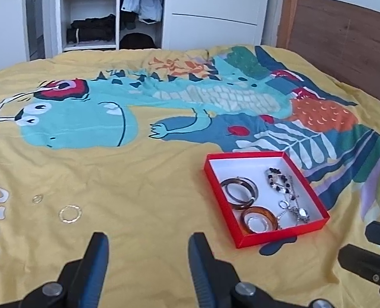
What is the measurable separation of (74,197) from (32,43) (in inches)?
69.66

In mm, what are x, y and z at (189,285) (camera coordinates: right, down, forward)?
(3, 186, 345)

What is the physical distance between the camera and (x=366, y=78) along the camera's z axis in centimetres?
99.7

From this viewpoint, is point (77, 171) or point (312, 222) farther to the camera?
point (77, 171)

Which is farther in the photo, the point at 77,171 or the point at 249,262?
the point at 77,171

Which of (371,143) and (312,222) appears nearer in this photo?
(312,222)

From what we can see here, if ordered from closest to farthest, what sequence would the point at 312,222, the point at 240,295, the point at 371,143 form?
1. the point at 240,295
2. the point at 312,222
3. the point at 371,143

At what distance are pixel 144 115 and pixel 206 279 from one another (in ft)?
2.205

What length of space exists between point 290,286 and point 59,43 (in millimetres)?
1681

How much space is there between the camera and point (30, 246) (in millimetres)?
342

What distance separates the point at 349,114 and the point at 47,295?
0.905 metres

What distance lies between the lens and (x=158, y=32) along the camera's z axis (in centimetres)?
171.6

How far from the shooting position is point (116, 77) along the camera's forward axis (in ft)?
3.031

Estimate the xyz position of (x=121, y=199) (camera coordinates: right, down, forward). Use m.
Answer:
(-0.123, 0.083, 0.465)

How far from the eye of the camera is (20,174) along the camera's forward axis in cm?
46.5

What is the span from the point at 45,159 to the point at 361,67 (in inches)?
51.72

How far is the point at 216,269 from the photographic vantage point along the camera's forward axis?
9.4 cm

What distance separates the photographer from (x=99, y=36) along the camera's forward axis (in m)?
1.590

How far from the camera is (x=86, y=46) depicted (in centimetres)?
156.4

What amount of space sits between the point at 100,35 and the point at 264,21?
116.4 centimetres

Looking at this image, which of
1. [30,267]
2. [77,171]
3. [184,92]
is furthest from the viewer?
[184,92]

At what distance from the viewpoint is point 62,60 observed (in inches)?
42.40

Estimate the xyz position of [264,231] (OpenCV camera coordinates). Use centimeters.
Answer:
(13.6, 13.7, 45.1)
